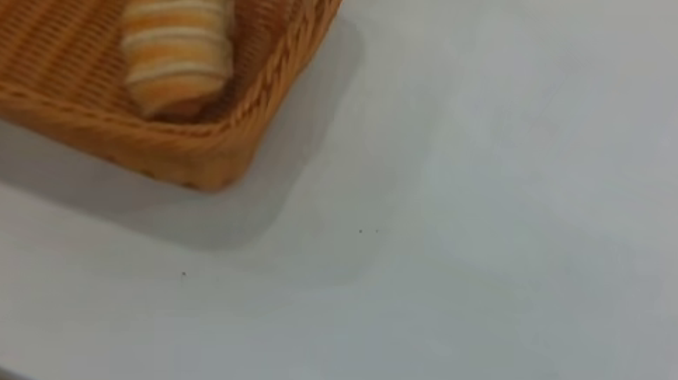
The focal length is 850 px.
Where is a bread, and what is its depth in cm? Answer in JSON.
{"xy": [176, 2], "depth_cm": 47.3}
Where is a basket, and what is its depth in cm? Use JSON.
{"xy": [266, 107], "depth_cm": 40.5}
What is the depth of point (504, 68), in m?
0.555
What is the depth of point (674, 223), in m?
0.501
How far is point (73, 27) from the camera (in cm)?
53.6
